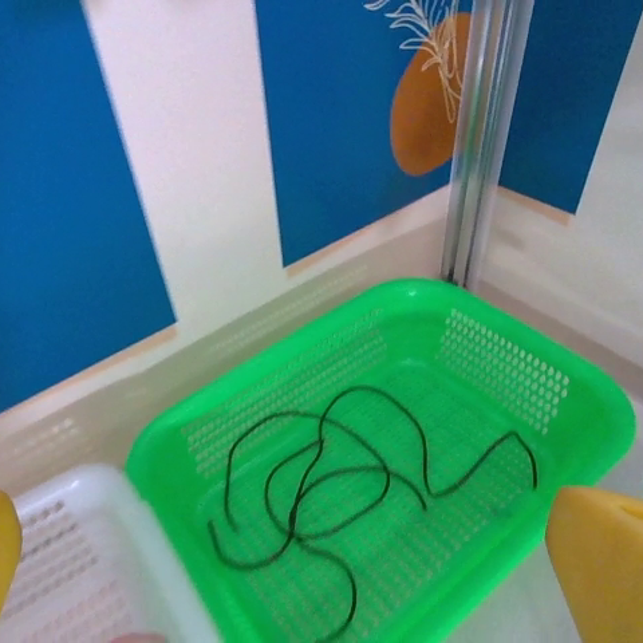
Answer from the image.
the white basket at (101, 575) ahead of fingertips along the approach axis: 23.5 centimetres
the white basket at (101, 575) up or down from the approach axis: Down
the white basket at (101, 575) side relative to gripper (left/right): Left
